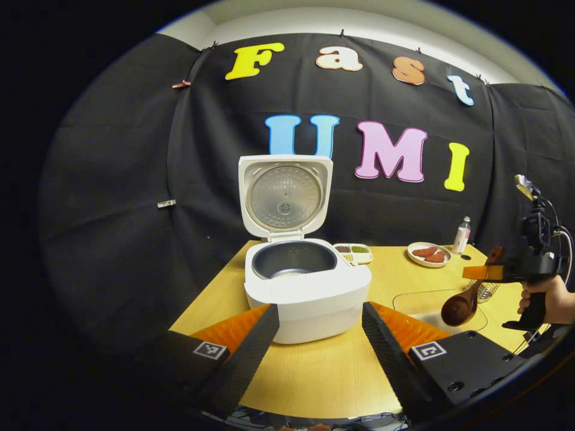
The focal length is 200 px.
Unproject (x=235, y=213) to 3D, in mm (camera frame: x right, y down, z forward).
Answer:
(-263, -13, 932)

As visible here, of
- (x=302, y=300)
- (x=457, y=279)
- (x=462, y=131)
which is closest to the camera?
(x=302, y=300)

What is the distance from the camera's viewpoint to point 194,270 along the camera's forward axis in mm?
943

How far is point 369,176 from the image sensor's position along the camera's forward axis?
2.512 ft

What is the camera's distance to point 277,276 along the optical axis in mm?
503

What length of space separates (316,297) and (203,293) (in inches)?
15.39

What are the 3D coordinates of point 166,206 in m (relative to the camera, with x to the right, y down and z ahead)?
(-0.610, -0.052, 0.818)

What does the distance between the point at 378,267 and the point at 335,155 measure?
552mm

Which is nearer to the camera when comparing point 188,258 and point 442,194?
point 442,194

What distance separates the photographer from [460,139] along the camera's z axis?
59.9cm

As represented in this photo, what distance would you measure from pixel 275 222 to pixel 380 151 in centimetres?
58.5

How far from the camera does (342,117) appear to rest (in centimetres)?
73.0

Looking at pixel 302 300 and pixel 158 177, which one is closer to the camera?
pixel 302 300

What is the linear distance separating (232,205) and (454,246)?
110.5cm

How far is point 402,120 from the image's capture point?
665mm

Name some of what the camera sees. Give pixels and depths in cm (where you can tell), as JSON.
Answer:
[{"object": "wooden table", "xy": [323, 370]}, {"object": "white rice cooker", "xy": [306, 287], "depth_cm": 27.5}, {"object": "faint clear tray", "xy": [442, 305]}]

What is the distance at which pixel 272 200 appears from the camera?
1.647 ft

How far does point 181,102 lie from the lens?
2.384 ft
